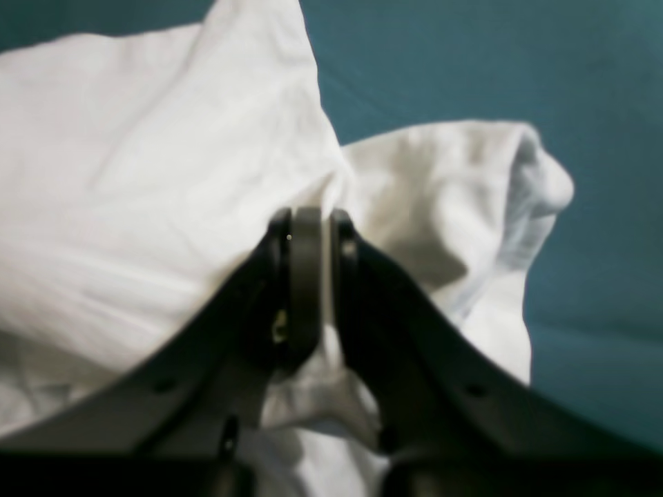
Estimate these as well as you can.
Guess how far the point at (616, 273) is from the lens.
A. 9 cm B. 16 cm C. 27 cm D. 46 cm
B.
From where this photo was taken, how far away is the point at (601, 166)?
A. 16 cm B. 10 cm C. 28 cm D. 6 cm
A.
between the point at (605, 215) and the point at (292, 264) which is further from camera
A. the point at (292, 264) B. the point at (605, 215)
B.
what depth is the point at (376, 94) at
A. 18 cm B. 26 cm
A.
What is the distance between the camera and the point at (359, 39)?
A. 2 cm B. 18 cm C. 4 cm D. 8 cm
B.
Report the depth value at the point at (650, 46).
A. 11 cm B. 7 cm C. 17 cm
C.
